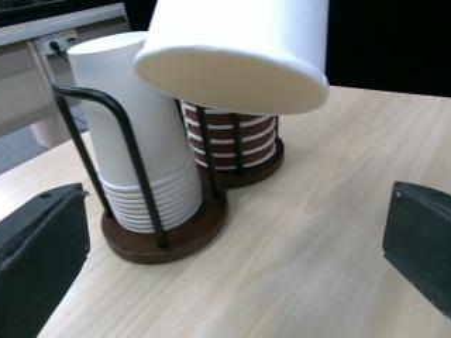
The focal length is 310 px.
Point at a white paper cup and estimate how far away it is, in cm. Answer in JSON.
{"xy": [230, 57], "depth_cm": 9.0}
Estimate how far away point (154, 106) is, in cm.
19.2
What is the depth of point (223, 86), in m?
0.116
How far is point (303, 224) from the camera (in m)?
0.233
